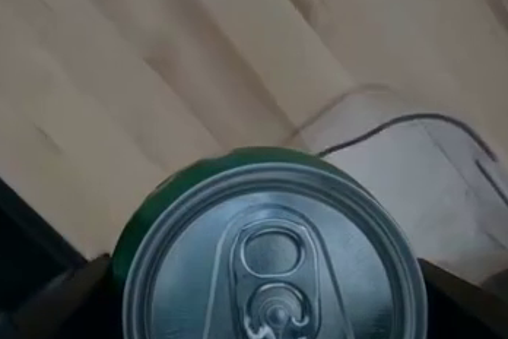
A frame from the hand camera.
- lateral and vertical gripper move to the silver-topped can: right: 0 cm, up: 1 cm
